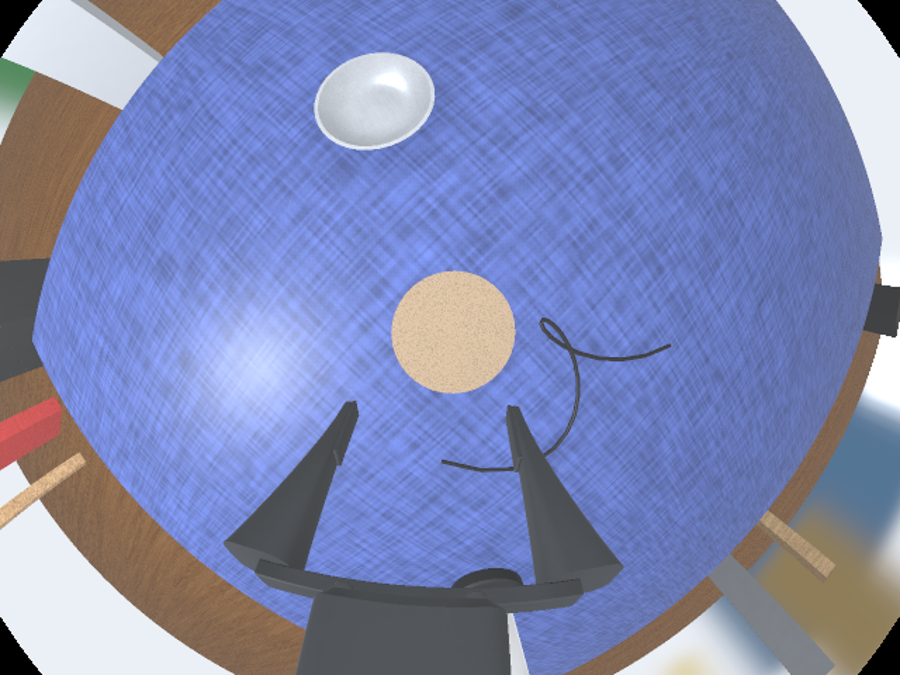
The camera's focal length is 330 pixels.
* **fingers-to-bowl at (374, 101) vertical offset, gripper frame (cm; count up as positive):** +17.2
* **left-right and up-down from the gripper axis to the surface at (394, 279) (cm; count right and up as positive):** -3.6, +2.8
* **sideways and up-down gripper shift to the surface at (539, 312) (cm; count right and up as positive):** +7.9, +0.0
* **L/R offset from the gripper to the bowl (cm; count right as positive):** -5.4
